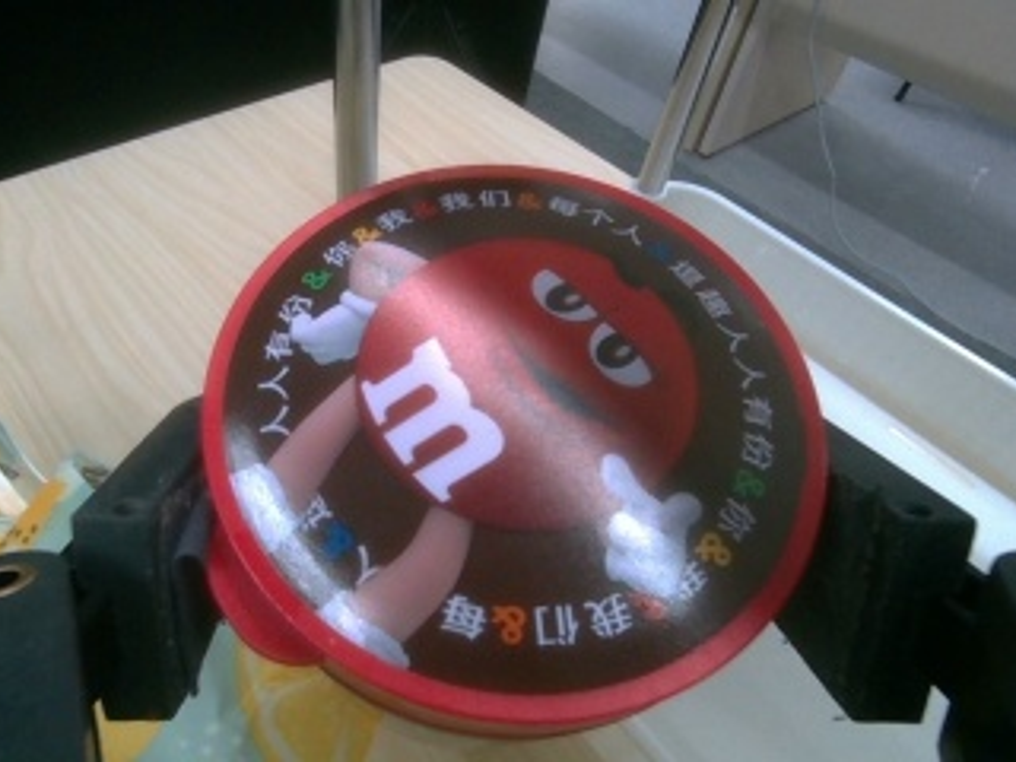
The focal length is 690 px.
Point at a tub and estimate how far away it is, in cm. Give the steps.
Pixel: (509, 427)
Opposite edges: (204, 450), (823, 450)
Size in pixels = 823 - 204 = 619 px
Physical size ≈ 6.6 cm
Depth = focal length * physical size / size in pixels = 690 * 6.6 / 619 = 7.4 cm
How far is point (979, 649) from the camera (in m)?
0.062
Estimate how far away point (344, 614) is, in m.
0.064
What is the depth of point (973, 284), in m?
1.408
